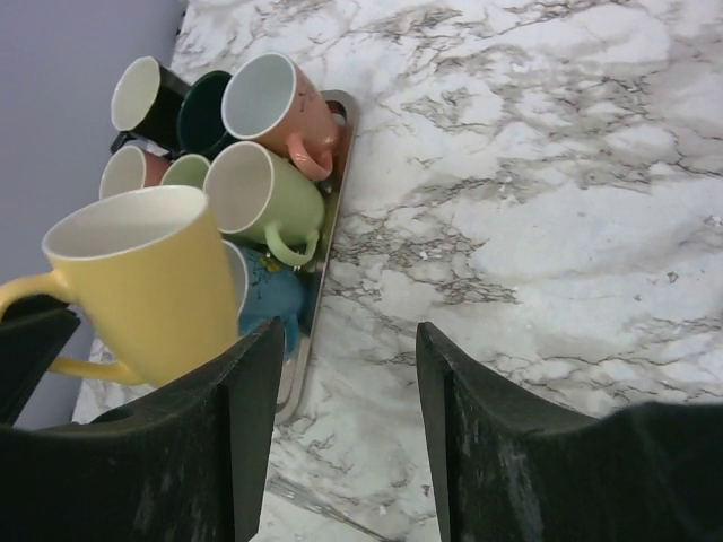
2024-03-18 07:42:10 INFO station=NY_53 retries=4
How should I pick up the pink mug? Grip its handle or rim gently
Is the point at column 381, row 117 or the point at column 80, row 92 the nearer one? The point at column 381, row 117.
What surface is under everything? A white and grey marble-patterned surface
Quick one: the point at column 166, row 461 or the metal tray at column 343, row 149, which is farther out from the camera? The metal tray at column 343, row 149.
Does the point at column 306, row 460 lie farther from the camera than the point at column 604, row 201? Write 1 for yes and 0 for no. 1
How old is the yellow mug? Can't tell from the photo
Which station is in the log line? The station is NY_53.
